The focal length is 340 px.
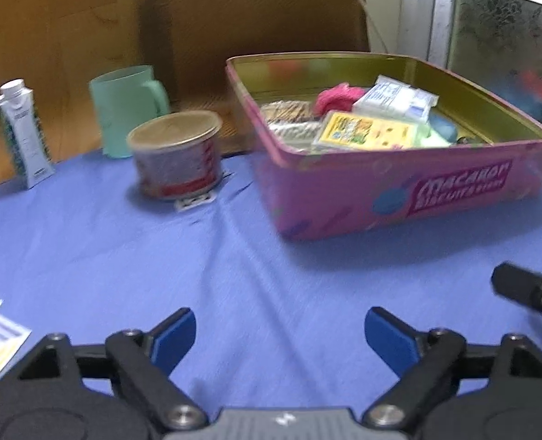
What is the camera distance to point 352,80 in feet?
1.629

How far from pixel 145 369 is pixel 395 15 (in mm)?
704

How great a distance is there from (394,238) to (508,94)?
0.445 m

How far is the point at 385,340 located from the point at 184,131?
0.787 feet

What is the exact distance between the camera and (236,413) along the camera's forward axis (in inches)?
2.32

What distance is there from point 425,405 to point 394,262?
0.175 metres

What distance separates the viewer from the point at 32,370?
68 mm

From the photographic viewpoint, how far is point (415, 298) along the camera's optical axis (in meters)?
0.203

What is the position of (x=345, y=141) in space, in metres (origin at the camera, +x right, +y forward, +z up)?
(0.065, 0.287, 0.069)

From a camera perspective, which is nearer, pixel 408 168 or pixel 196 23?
pixel 408 168

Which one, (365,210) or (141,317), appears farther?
(365,210)

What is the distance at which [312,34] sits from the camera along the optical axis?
0.483 m

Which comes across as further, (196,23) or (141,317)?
(196,23)

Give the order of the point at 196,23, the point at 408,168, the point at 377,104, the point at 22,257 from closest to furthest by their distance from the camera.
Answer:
the point at 408,168
the point at 22,257
the point at 377,104
the point at 196,23

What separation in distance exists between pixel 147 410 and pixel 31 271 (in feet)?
0.779

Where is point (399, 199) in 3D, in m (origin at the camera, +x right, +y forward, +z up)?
(0.094, 0.239, 0.015)

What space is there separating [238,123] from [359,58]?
24.2 centimetres

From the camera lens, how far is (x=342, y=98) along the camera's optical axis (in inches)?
13.88

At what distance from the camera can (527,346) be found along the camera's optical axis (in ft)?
0.233

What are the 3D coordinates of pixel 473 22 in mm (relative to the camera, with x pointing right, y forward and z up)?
(357, 460, 362)

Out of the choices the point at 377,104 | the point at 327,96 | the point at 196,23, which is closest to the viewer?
the point at 377,104

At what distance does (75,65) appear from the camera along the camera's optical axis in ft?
1.288

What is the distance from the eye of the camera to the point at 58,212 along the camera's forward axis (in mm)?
293
